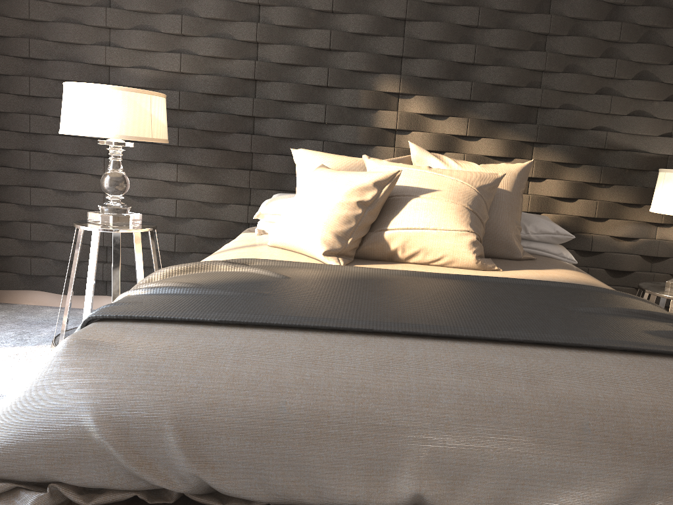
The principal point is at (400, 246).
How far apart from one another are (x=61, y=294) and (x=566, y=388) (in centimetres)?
315

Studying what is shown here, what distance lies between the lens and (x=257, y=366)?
1280mm

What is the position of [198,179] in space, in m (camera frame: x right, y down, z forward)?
(-1.14, -0.38, 3.26)

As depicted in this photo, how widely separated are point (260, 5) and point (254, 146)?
77 cm

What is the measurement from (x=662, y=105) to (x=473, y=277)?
79.0 inches

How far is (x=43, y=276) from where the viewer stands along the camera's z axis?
3.32m

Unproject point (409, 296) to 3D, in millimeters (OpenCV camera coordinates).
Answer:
(27, 148, 1708)

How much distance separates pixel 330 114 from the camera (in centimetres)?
322

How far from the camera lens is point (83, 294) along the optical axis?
3.33 meters

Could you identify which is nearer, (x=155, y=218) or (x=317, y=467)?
(x=317, y=467)

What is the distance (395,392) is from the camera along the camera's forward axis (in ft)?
4.13

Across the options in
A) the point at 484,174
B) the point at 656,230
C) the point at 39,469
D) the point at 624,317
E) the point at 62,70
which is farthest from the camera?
the point at 656,230

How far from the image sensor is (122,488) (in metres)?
1.20

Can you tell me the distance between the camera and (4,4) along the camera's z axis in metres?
3.09

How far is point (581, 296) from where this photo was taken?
1.92 meters

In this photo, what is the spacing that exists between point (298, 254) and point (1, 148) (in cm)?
209

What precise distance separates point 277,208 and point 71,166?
132 centimetres

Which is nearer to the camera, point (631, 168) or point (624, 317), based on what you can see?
point (624, 317)

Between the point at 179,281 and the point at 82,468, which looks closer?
the point at 82,468

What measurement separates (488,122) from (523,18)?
0.60 metres

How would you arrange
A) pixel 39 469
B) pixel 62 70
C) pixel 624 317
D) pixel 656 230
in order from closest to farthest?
pixel 39 469 < pixel 624 317 < pixel 62 70 < pixel 656 230

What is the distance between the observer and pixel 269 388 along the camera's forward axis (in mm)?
1241

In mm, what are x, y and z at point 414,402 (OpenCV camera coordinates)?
(30, 335, 1246)
